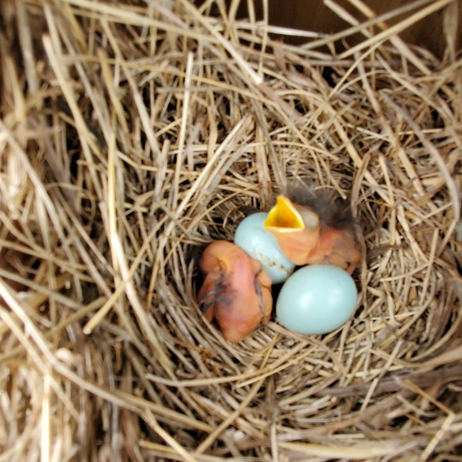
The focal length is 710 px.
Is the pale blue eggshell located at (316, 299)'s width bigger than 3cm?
No.

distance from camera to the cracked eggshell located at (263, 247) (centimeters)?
18.1

